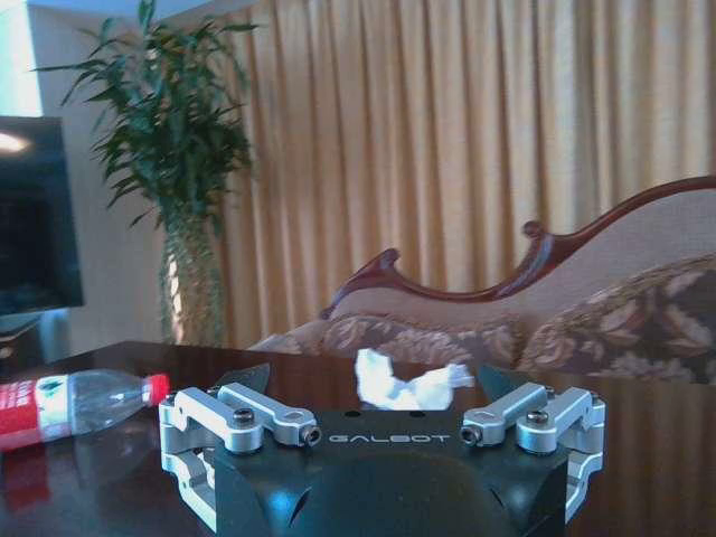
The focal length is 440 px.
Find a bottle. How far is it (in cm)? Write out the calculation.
Pixel: (46, 408)
Endpoints: (75, 372), (88, 431)
Apparent span = √((88 − 75)² + (431 − 372)²) = 60 px
Actual span ≈ 5.9 cm
Distance from the camera = focal length × actual span ÷ apparent span = 440 × 5.9 ÷ 60 = 43.3 cm
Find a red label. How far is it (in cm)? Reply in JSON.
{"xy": [18, 407], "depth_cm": 39.0}
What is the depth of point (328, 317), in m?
1.952
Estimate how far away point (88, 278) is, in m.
2.540
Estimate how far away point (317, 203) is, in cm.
259.0
